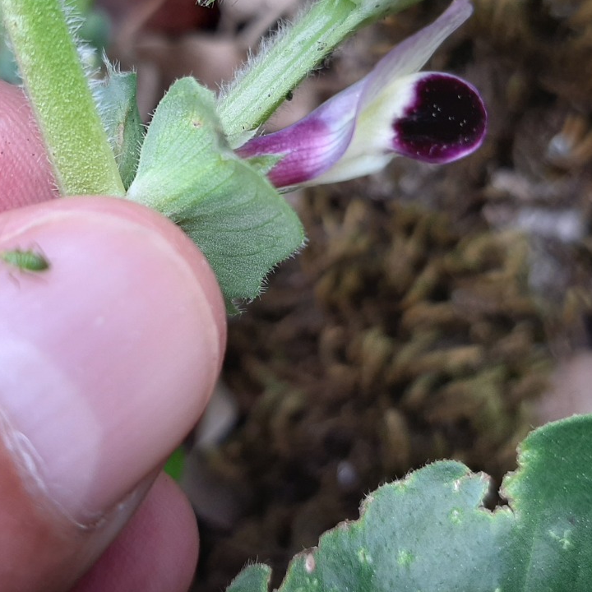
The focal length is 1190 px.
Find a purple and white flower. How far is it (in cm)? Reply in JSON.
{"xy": [381, 117], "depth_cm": 6.6}
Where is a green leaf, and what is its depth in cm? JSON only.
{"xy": [212, 191], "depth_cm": 6.2}
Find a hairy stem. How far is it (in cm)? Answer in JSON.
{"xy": [302, 54], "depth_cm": 6.7}
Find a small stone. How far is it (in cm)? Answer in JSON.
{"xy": [586, 386], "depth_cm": 11.1}
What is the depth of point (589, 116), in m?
0.114
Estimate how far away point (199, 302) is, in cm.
6.4
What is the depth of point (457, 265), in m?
0.114
